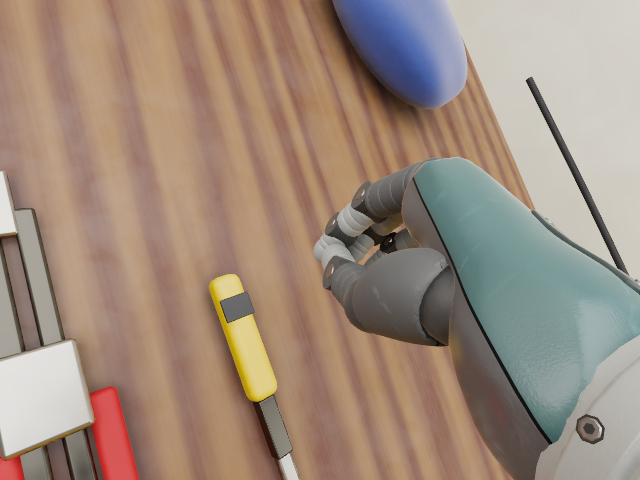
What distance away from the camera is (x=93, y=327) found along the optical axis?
0.271 meters

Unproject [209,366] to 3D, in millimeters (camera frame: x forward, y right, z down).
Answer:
(306, -92, 106)

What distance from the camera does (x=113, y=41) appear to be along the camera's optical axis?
34.5 centimetres

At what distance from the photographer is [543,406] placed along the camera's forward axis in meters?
0.064

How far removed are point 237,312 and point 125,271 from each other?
0.310 feet

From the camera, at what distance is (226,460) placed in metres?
0.292

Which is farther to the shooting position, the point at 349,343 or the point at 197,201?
the point at 349,343

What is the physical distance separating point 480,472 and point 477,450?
23mm

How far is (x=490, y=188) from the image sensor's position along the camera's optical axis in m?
0.110

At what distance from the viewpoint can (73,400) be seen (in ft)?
0.781

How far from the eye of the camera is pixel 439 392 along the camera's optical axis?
437mm

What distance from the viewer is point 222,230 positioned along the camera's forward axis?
1.142 feet

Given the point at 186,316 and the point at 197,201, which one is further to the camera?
the point at 197,201

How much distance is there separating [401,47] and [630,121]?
42.20 inches

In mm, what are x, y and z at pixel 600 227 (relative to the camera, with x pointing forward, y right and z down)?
(842, 645, -29)

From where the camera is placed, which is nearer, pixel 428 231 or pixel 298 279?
pixel 428 231

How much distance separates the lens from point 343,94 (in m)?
0.503

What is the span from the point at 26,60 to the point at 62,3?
0.239ft

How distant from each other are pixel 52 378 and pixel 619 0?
1.579m

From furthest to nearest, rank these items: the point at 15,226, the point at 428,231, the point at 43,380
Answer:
the point at 15,226
the point at 43,380
the point at 428,231

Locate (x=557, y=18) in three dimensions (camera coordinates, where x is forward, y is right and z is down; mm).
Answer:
(1214, 787, -734)

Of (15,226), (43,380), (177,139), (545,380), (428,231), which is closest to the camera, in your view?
(545,380)

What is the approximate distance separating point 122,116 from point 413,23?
0.364 meters
